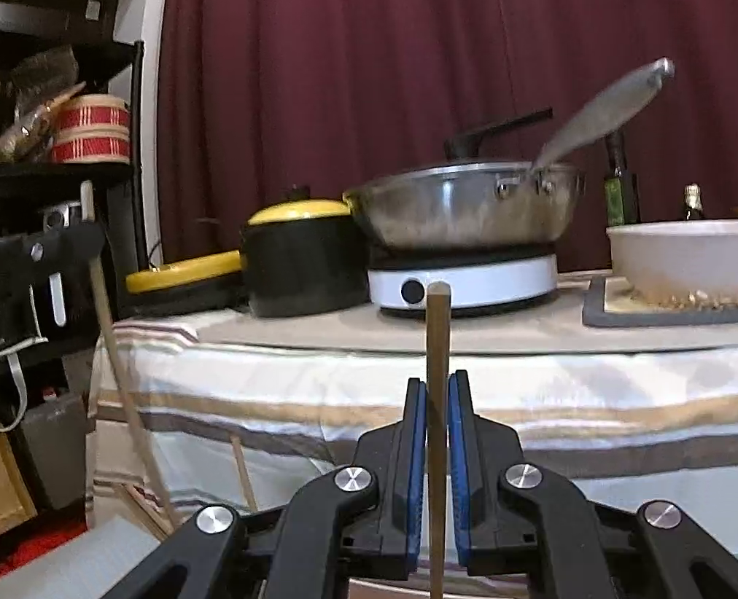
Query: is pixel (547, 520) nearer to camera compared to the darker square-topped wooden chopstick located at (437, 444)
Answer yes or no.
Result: Yes
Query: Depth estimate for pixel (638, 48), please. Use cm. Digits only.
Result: 62.1
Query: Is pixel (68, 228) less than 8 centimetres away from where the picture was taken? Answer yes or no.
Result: No
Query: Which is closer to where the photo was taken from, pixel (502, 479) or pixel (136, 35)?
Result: pixel (502, 479)
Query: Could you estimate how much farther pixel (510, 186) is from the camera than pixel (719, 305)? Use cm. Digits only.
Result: 10.7
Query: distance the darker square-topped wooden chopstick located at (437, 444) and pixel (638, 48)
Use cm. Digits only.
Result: 85.8
